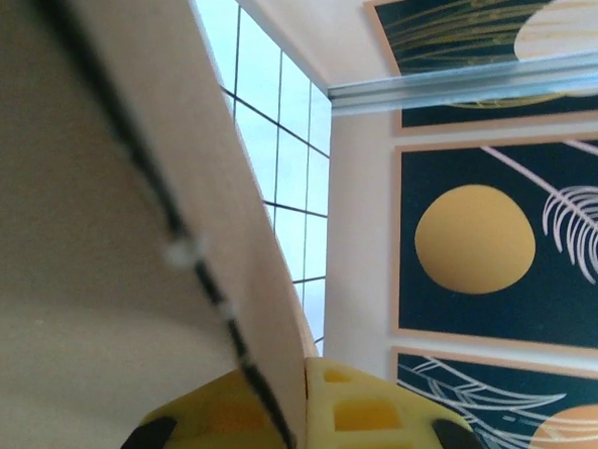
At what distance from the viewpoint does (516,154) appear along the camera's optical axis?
638 mm

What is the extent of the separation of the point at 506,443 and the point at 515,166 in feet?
1.418

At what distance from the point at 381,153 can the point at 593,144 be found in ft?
1.038

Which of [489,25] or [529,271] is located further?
[529,271]

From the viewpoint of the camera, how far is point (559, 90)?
61.9 cm

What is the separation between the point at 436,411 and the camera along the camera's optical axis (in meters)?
0.066

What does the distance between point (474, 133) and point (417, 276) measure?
256mm

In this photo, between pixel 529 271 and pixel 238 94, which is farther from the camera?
pixel 529 271

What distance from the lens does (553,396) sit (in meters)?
0.596

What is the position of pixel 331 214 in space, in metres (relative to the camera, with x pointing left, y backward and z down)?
(-0.056, -0.699, -0.017)

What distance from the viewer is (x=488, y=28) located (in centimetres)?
52.2

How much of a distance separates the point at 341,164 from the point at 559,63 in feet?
1.196

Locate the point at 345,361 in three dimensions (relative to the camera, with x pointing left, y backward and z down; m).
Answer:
(-0.083, -0.710, 0.245)

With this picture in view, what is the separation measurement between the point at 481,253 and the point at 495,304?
8.2 cm

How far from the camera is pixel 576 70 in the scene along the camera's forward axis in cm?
59.5

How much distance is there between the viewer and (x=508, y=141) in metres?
0.643

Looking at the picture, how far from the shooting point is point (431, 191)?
0.684m

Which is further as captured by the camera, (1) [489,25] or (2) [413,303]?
(2) [413,303]

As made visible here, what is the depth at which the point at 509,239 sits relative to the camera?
2.084ft

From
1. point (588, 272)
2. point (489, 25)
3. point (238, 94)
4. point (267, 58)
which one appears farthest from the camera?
point (588, 272)

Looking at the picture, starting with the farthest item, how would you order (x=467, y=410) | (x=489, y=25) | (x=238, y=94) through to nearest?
(x=467, y=410) → (x=489, y=25) → (x=238, y=94)

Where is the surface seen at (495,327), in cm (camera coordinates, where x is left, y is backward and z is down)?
(-31.3, -63.3, 16.4)

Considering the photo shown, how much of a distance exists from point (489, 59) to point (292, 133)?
329 mm
